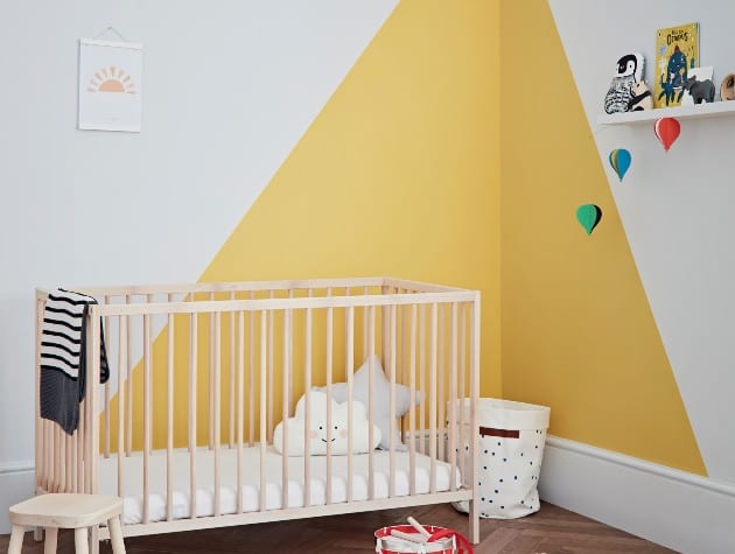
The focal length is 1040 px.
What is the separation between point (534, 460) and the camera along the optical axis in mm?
3627

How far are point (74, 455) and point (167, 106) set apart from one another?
1278 millimetres

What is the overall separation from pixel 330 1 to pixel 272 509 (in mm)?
1866

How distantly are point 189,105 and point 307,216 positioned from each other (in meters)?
0.59

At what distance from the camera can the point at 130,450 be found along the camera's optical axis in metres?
3.31

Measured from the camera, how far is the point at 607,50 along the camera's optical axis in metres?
3.55

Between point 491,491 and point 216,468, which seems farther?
point 491,491

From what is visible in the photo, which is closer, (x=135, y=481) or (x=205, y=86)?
(x=135, y=481)

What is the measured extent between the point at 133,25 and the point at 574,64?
1.54m

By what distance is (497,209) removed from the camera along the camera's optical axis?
4.15 meters

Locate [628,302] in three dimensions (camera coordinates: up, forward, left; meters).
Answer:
(-0.09, 3.47, -0.87)

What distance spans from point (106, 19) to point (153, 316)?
101 cm

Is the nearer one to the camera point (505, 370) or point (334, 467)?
point (334, 467)

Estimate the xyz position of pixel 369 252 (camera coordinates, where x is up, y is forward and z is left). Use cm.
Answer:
(9, 393, -1)

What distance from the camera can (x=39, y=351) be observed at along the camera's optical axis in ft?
10.6

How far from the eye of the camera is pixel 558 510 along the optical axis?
12.1 feet

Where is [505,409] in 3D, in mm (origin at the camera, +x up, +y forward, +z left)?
(-465, 3635, -484)

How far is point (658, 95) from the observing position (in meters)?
3.24

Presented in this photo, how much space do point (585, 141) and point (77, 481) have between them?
204cm

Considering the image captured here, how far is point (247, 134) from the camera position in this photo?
3689 millimetres

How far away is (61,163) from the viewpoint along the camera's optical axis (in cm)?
340
